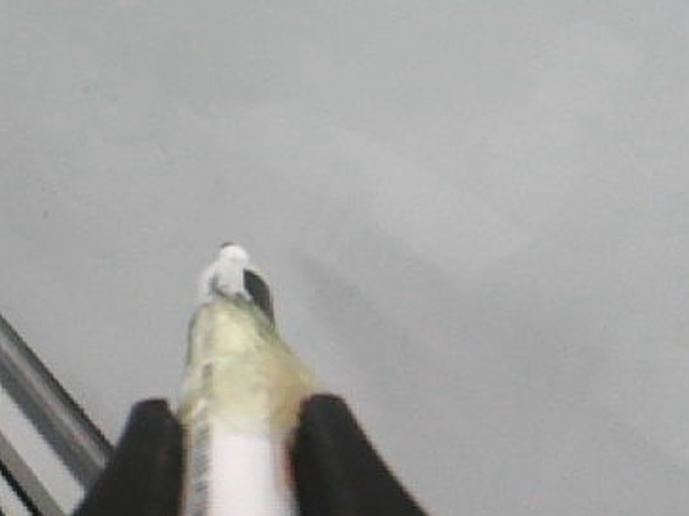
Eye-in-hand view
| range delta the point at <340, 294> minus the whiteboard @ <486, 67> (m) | 0.05 |
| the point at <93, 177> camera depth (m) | 0.30 |
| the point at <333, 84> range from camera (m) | 0.22 |
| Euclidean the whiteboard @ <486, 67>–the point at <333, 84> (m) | 0.04 |
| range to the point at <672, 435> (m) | 0.20 |
